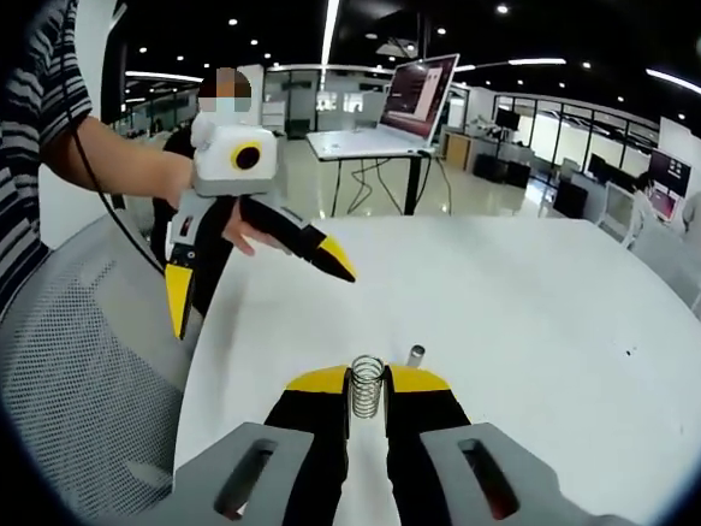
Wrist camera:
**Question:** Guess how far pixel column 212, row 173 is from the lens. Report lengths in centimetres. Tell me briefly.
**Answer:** Pixel column 212, row 173 appears at a camera distance of 18.4 centimetres.

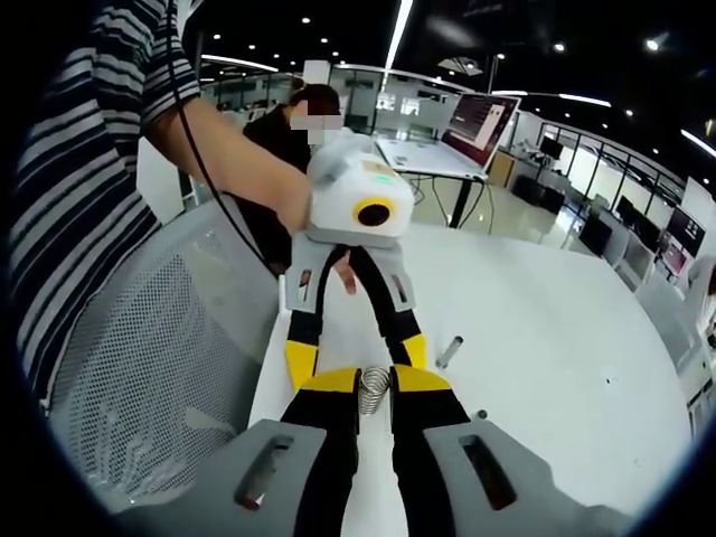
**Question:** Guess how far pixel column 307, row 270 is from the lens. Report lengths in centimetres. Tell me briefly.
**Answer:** Pixel column 307, row 270 appears at a camera distance of 17.1 centimetres.

